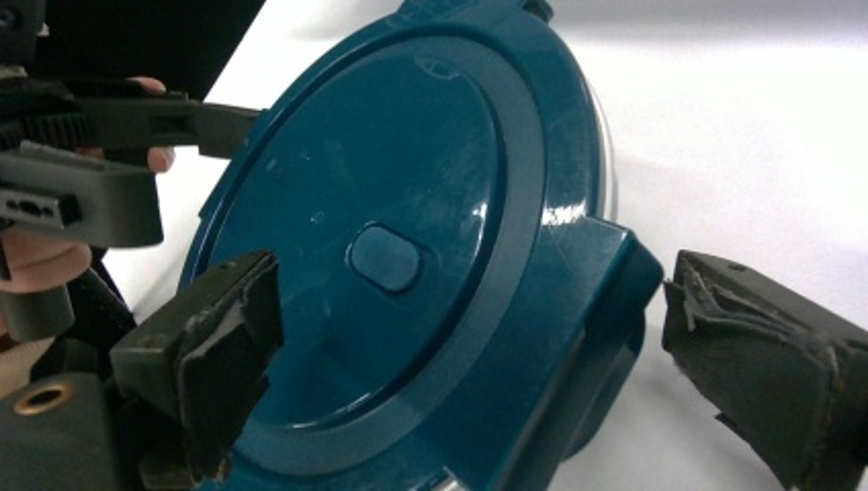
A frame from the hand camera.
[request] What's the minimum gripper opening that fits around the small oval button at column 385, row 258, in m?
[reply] Roughly 0.011 metres
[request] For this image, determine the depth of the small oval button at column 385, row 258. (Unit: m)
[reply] Roughly 0.099 metres
